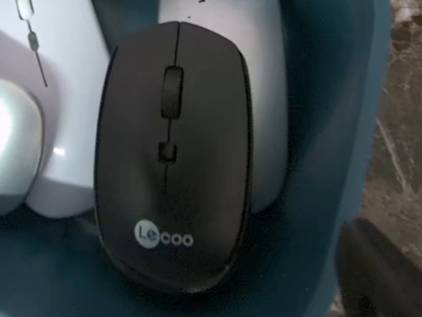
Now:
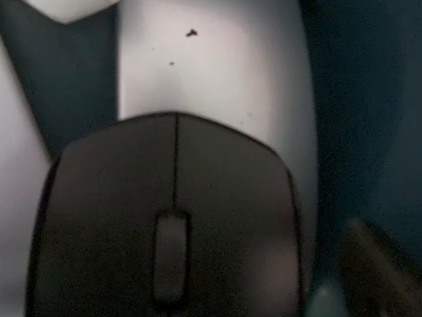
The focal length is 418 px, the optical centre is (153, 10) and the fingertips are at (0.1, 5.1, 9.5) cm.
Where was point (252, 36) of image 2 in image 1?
[242, 6]
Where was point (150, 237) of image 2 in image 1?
[161, 79]
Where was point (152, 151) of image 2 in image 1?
[165, 38]
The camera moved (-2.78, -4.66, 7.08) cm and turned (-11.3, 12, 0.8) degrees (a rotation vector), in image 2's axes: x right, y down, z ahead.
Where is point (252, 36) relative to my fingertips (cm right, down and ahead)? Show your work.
In image 1: (242, 6)
Lens distortion: small
Corrected for the turn = (242, 6) rotated by (11.3, -12, -0.8) degrees = (153, -78)
Parallax in y = -78 - 36 = -114 px
Pixels from centre = -78 - 10 = -88 px
Depth = (focal length · move down - pixels from centre · move ahead) / parallax = (418 · (-4.66) - (-88) · 7.08) / (-114) = (-1947.88 - (-623.04)) / (-114) = -1324.84 / (-114) = 11.6 cm
Right of the camera = (x - centre x) · depth / focal length = (252 - 153) · 11.6 / 418 = 2.7 cm
Down from the camera = (y - centre y) · depth / focal length = (36 - 10) · 11.6 / 418 = 0.7 cm
From the fingertips = (right, down, depth) - fingertips = (2.7, 0.7, 11.6) - (0.1, 5.1, 9.5) = (2.6, -4.4, 2.1) cm
Between the fingers? no
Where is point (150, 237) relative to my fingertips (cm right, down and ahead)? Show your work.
In image 1: (161, 79)
Lens distortion: small
Corrected for the turn = (161, 79) rotated by (11.3, -12, -0.8) degrees = (73, -3)
Parallax in y = -3 - 237 = -240 px
Pixels from centre = -3 - 10 = -13 px
Depth = (focal length · move down - pixels from centre · move ahead) / parallax = (418 · (-4.66) - (-13) · 7.08) / (-240) = (-1947.88 - (-92.04)) / (-240) = -1855.84 / (-240) = 7.7 cm
Right of the camera ≈ -0.1 cm
Down from the camera ≈ 3.9 cm
From the fingertips = (right, down, depth) - fingertips = (-0.1, 3.9, 7.7) - (0.1, 5.1, 9.5) = (-0.2, -1.2, -1.8) cm
Between the fingers? no
